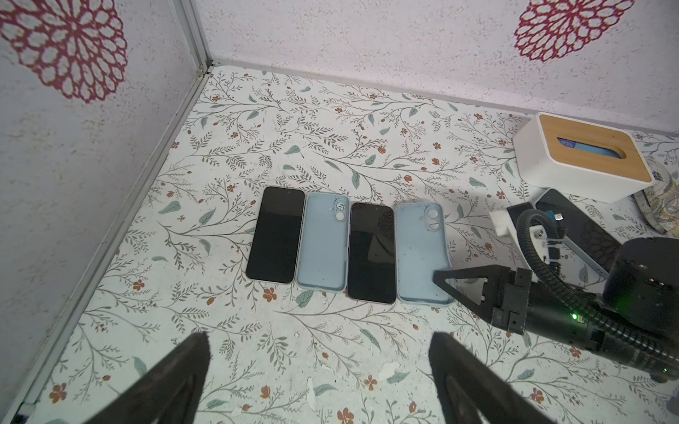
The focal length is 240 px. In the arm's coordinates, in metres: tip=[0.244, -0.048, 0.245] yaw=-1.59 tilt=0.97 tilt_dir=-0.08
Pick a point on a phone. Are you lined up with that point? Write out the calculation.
Phone: pixel (373, 253)
Going straight down, the gripper lands at: (308, 346)
Offset right in the picture ≈ 0.096 m
Offset up in the picture ≈ 0.116 m
Picture right, in the arm's axes = (cos(yaw), sin(yaw)) = (cos(-1.59), sin(-1.59)) = (-0.019, -1.000)
Picture up, in the arm's axes = (-sin(yaw), cos(yaw)) = (1.000, -0.019)
Move = offset right · picture right + offset up · picture up = 0.096 · (-0.019, -1.000) + 0.116 · (1.000, -0.019) = (0.114, -0.098) m
Target = tip + move = (0.244, -0.048) + (0.114, -0.098) = (0.358, -0.146) m
Distance to move = √(0.114² + (-0.098)²) = 0.150 m
Lined up (within 0.02 m)? 0.150 ≥ 0.02, so no
